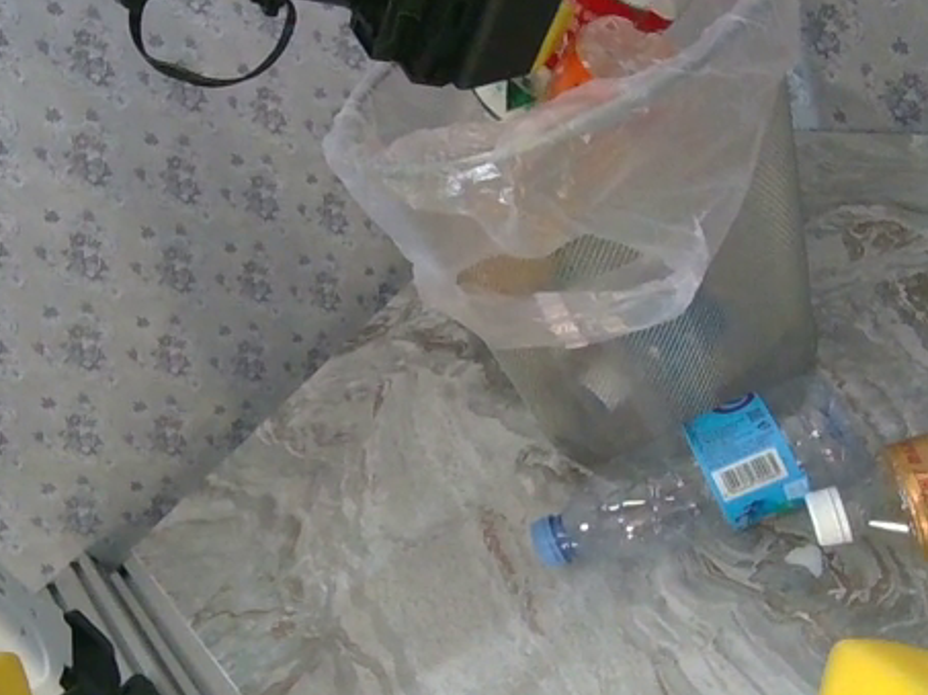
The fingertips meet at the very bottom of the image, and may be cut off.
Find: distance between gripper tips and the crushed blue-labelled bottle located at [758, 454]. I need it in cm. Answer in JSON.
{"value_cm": 40.0}
